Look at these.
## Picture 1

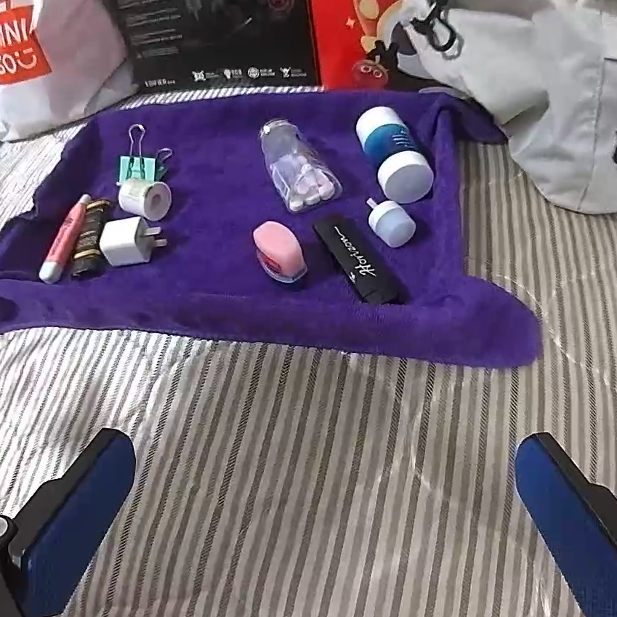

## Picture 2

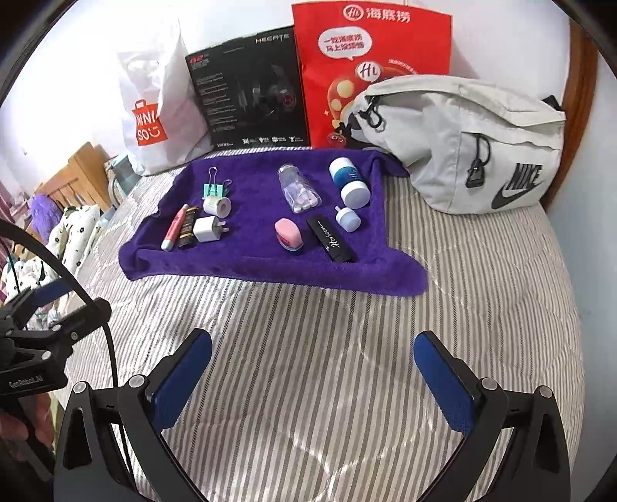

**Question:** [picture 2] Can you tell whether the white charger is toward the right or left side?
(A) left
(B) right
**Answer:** A

